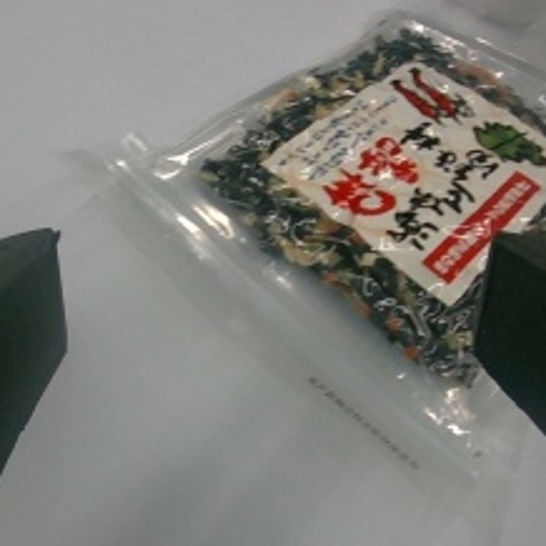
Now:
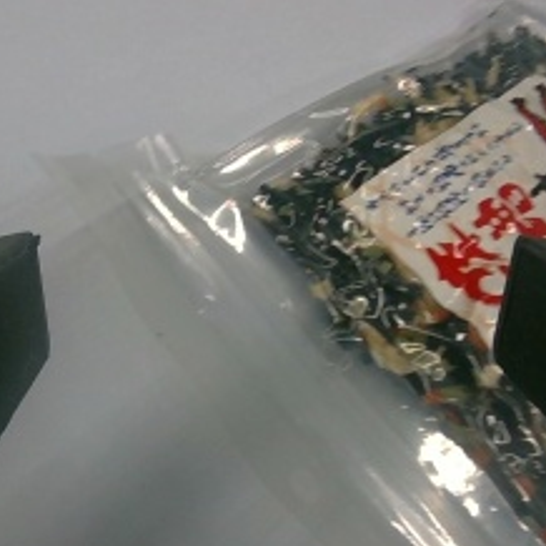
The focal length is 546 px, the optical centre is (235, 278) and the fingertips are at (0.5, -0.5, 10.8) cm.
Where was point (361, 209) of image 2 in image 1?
[275, 165]
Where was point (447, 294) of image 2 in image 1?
[337, 213]
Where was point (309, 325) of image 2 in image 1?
[243, 243]
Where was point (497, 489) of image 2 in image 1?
[374, 329]
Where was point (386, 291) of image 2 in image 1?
[293, 215]
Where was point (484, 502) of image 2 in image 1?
[369, 338]
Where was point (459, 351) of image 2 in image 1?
[346, 247]
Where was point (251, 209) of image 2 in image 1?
[199, 174]
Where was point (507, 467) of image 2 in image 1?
[381, 315]
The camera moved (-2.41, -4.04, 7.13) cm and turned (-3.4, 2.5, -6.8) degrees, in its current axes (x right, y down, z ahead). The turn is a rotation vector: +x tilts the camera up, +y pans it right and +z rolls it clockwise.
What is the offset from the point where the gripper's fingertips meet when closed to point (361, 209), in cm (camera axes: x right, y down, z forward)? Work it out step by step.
In image 1: (275, 165)
Lens distortion: small
Corrected for the turn = (275, 165) rotated by (3.4, -2.5, 6.8) degrees = (267, 135)
Disparity in x = 267 - 361 = -94 px
Pixels from centre = 267 - 235 = 32 px
Depth = (focal length * move right - pixels from centre * move ahead) / disparity = (546 * (-2.41) - 32 * 7.13) / (-94) = (-1315.86 - 228.16) / (-94) = -1544.02 / (-94) = 16.4 cm
Right of the camera = (x - centre x) * depth / focal length = (361 - 235) * 16.4 / 546 = 3.8 cm
Down from the camera = (y - centre y) * depth / focal length = (209 - 278) * 16.4 / 546 = -2.1 cm
Offset = (right, down, depth) - fingertips = (3.8, -2.1, 16.4) - (0.5, -0.5, 10.8) = (3.3, -1.6, 5.6) cm
Is that point where the fingertips would close? no
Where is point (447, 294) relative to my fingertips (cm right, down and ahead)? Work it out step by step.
In image 1: (337, 213)
Lens distortion: small
Corrected for the turn = (337, 213) rotated by (3.4, -2.5, 6.8) degrees = (322, 192)
Disparity in x = 322 - 447 = -125 px
Pixels from centre = 322 - 235 = 87 px
Depth = (focal length * move right - pixels from centre * move ahead) / disparity = (546 * (-2.41) - 87 * 7.13) / (-125) = (-1315.86 - 620.31) / (-125) = -1936.17 / (-125) = 15.5 cm
Right of the camera = (x - centre x) * depth / focal length = (447 - 235) * 15.5 / 546 = 6.0 cm
Down from the camera = (y - centre y) * depth / focal length = (294 - 278) * 15.5 / 546 = 0.5 cm
Offset = (right, down, depth) - fingertips = (6.0, 0.5, 15.5) - (0.5, -0.5, 10.8) = (5.5, 1.0, 4.7) cm
Is that point where the fingertips would close? no
